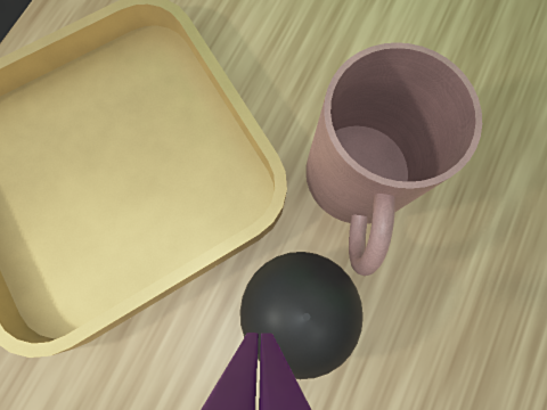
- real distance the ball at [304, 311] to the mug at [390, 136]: 14 centimetres.
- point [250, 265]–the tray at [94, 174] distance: 12 centimetres.
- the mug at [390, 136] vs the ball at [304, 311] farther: The mug.
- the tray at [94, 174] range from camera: 26 centimetres.
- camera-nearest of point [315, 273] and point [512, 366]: Point [315, 273].
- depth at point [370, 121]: 26 centimetres.
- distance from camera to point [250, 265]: 25 centimetres.
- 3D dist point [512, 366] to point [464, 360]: 3 centimetres.
